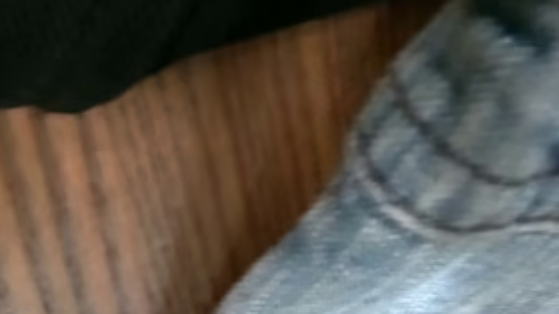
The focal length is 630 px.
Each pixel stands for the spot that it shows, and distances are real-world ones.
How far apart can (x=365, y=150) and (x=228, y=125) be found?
0.018 meters

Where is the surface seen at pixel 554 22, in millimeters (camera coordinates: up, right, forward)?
(15, 30, 74)

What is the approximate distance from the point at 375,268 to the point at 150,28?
46mm

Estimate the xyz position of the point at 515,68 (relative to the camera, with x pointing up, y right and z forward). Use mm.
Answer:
(10, 27, 77)

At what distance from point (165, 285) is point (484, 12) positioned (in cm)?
5.5

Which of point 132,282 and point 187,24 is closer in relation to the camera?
point 187,24

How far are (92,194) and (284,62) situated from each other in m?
0.031

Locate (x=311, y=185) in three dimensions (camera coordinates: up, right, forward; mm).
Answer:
(-4, 4, 88)

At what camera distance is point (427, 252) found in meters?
0.088

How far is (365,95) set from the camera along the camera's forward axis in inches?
3.27

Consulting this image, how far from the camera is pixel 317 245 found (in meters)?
0.087

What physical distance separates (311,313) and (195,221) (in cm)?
2.1

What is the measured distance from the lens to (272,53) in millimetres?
78

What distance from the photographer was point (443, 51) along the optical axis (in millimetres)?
79

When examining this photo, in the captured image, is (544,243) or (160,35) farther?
(544,243)

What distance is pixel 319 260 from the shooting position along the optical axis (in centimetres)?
8.8

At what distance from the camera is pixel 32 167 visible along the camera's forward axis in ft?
0.259

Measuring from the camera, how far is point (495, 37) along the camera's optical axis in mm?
77

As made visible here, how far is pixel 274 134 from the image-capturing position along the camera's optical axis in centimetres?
8.3

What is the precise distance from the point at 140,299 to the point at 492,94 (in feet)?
0.180
